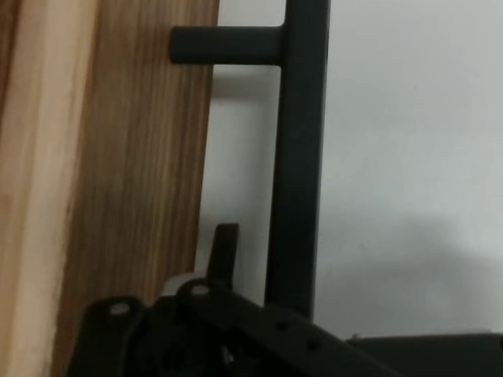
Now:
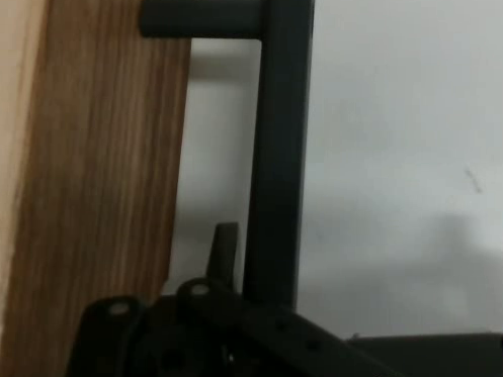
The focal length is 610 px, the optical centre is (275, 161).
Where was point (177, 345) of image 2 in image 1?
moved
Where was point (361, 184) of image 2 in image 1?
[407, 204]
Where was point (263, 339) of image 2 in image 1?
on the gripper
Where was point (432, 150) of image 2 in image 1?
[475, 172]
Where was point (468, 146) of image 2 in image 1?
out of view
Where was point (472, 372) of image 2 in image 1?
on the gripper
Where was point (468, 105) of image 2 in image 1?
out of view
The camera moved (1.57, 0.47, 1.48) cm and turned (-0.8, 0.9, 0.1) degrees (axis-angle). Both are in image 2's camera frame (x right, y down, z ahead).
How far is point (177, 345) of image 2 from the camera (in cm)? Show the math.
Same point in image 1: it moved, so can't triangulate
Depth by eye ≈ 12.8 cm
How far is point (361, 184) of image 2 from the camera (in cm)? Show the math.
Same point in image 1: (407, 204)
Lens distortion: small
With the camera's turn undone = (407, 204) rotated by (0.8, -0.9, -0.1) degrees = (397, 195)
Shift in x = 397 - 361 = 36 px
Pixels from centre = 397 - 275 = 122 px
Depth = (focal length * move right - pixels from centre * move ahead) / shift = (610 * 1.57 - 122 * 1.48) / 36 = (957.7 - 180.56) / 36 = 777.14 / 36 = 21.6 cm
